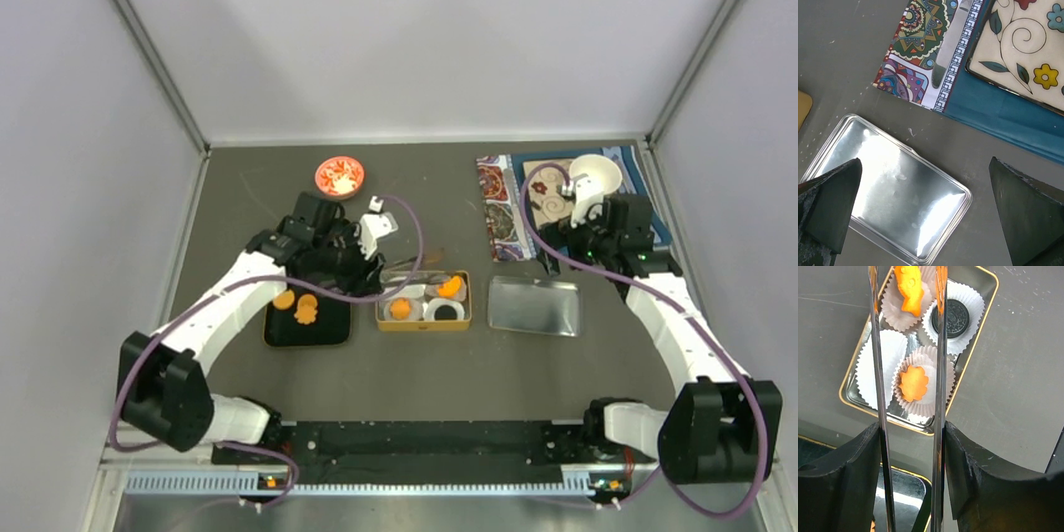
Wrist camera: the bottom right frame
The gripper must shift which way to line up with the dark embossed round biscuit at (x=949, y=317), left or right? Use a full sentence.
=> Relative to the gripper, the dark embossed round biscuit at (x=949, y=317) is on the right.
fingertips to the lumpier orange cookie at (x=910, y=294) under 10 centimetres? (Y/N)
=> N
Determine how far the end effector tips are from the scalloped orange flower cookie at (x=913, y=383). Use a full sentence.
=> The scalloped orange flower cookie at (x=913, y=383) lies roughly 11.3 centimetres from the fingertips.
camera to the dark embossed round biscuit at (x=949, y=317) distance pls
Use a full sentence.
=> From the viewpoint of this photo, the dark embossed round biscuit at (x=949, y=317) is 26.0 centimetres away.
